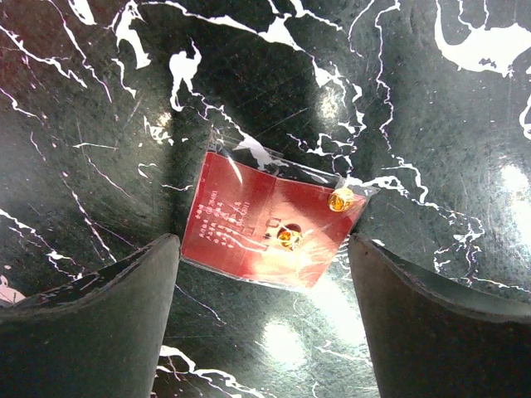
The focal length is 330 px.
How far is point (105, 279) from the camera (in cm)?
9.3
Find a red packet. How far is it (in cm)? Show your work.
Position in the image: (244, 206)
Endpoints: (193, 206), (338, 248)
Size in pixels = sqrt((338 - 193)^2 + (248 - 206)^2) = 151 px
Actual size: about 6.9 cm
Distance = focal length * actual size / size in pixels = 330 * 6.9 / 151 = 15.1 cm
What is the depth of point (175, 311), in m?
0.179
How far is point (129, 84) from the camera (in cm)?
11.4
